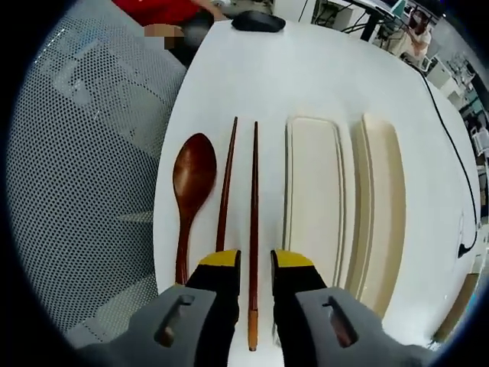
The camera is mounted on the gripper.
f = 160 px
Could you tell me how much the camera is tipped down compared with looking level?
77 degrees
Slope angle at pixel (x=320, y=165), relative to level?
0 degrees
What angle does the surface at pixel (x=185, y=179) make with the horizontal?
11 degrees
